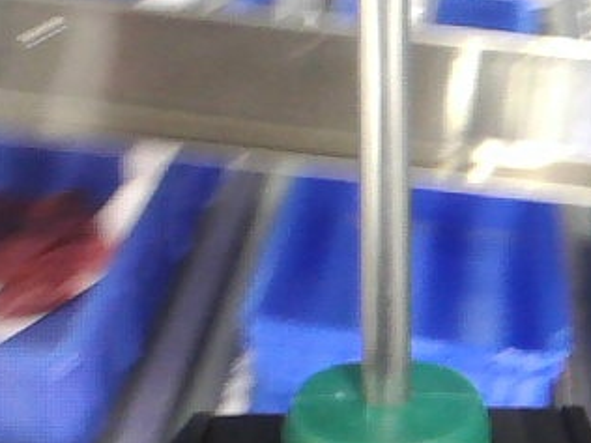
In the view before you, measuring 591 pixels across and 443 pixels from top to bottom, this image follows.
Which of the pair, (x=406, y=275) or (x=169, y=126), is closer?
(x=406, y=275)

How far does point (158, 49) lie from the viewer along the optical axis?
0.558 metres

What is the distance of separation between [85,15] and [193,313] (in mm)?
644

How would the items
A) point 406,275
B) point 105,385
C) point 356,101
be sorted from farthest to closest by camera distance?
point 105,385
point 356,101
point 406,275

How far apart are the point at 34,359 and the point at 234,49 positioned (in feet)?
1.710

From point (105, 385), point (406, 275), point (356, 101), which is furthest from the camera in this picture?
point (105, 385)

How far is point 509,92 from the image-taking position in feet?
1.739

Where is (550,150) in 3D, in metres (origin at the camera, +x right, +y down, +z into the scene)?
(0.155, -0.043, 0.550)

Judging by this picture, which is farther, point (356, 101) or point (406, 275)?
point (356, 101)

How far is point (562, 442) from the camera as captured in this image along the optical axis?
10.0 cm

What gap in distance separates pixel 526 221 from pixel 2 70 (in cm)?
67.5

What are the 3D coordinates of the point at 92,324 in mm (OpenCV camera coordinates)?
(-210, 108, 991)

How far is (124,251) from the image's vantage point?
3.396 ft

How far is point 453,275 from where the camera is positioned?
1.081 m

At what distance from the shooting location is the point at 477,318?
3.360ft

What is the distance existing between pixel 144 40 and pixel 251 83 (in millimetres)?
67

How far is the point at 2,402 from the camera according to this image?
98.5 centimetres

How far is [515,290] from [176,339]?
0.408m

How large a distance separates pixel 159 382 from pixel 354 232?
28.6 cm

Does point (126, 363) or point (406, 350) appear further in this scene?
point (126, 363)

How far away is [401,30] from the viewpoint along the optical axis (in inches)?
3.48

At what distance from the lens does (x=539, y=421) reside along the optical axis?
0.343 feet

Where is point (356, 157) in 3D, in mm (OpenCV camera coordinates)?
(37, -38, 556)
